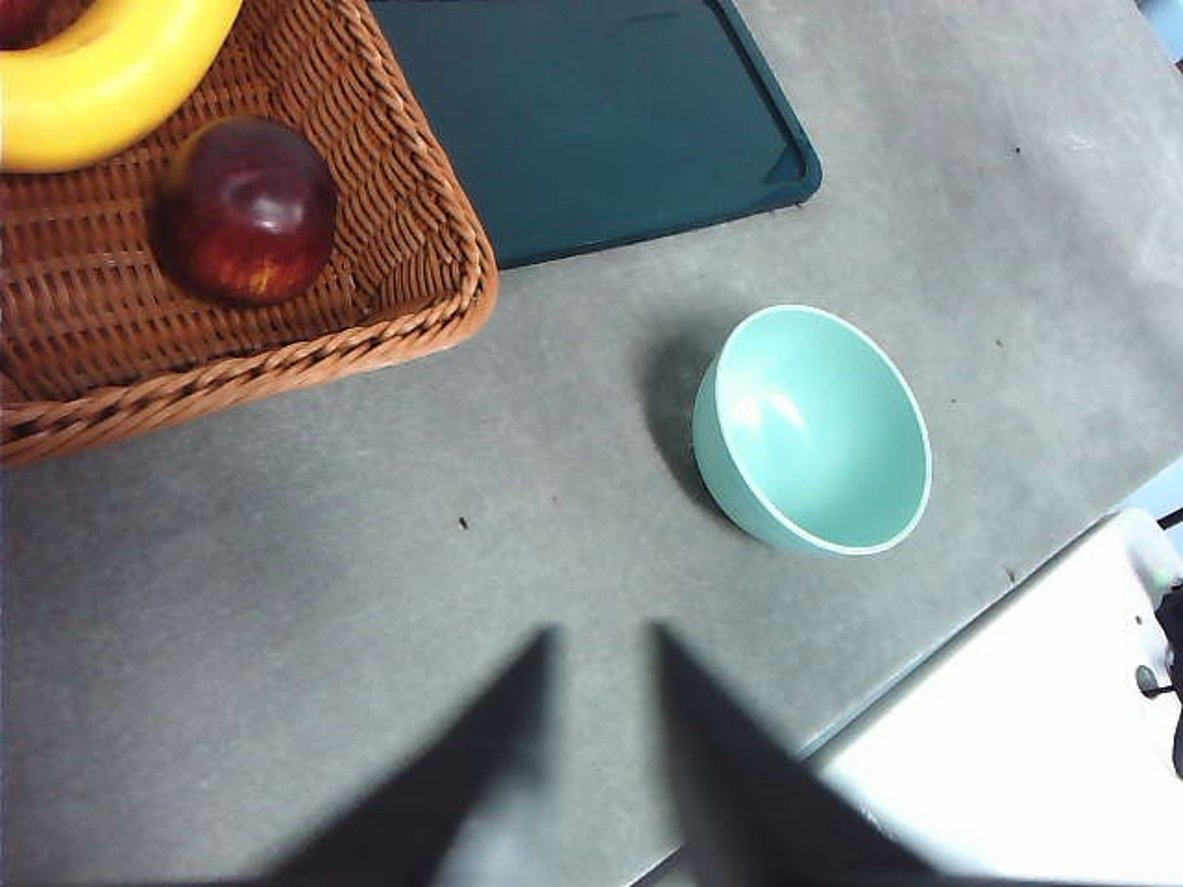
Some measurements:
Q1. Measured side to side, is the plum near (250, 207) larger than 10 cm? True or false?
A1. False.

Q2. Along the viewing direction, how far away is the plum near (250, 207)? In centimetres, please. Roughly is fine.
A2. 28

